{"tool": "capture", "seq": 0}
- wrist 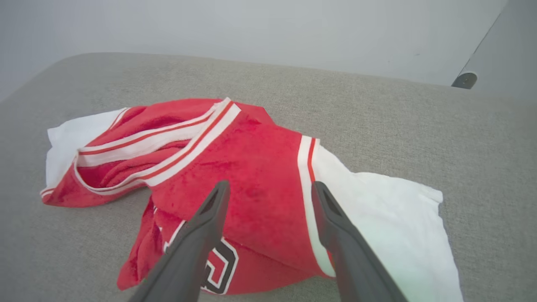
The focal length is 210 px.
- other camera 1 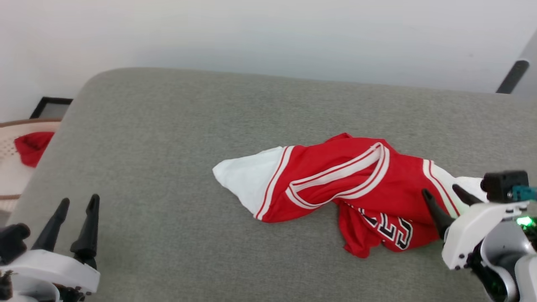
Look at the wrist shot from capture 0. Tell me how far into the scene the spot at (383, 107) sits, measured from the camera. About 10.5 in.
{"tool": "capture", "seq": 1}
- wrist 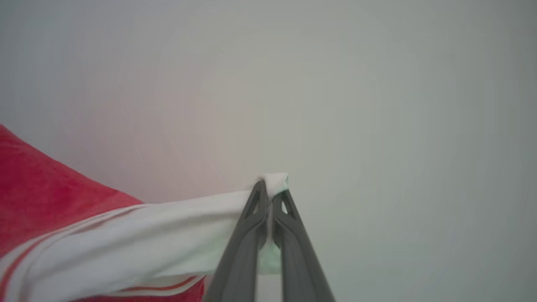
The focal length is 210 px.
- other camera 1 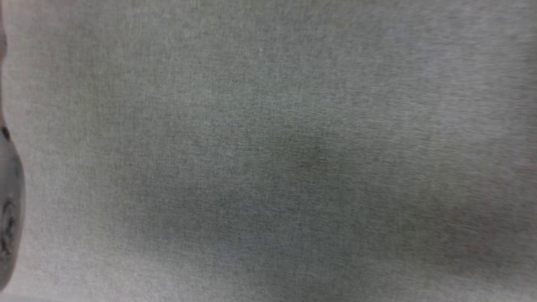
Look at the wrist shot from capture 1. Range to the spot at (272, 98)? 8.6 in, roughly.
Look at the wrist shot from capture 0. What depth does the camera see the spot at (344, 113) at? Looks like 10.3 in.
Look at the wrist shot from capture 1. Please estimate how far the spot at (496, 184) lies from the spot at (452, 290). About 4.6 in, straight-line.
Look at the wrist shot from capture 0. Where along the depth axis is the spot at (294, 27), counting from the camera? The depth is 18.0 in.
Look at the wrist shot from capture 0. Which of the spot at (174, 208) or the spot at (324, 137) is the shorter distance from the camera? The spot at (174, 208).
